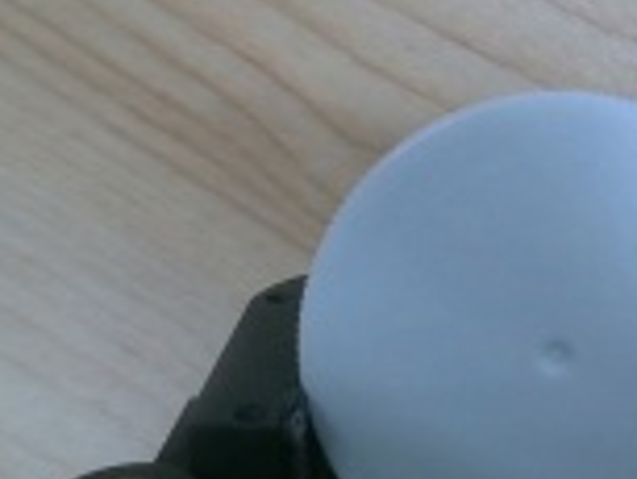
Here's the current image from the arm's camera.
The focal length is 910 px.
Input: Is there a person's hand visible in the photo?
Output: No, no hand is visible.
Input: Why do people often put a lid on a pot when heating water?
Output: A lid traps heat, so the water boils sooner.
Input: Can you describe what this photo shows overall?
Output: A pale, bluish-white rounded object with a small mark on its surface fills much of the right side. Beside it is a dark, angular part that is probably the gripper, and behind both is a light wooden surface with visible grain. The picture is rather blurry.
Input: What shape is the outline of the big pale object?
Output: Its visible outline is curved, like part of a circle.
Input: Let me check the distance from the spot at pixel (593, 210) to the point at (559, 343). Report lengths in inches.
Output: 0.4 inches
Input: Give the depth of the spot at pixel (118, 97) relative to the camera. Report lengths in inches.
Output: 5.4 inches
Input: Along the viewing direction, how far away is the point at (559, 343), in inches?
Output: 2.8 inches
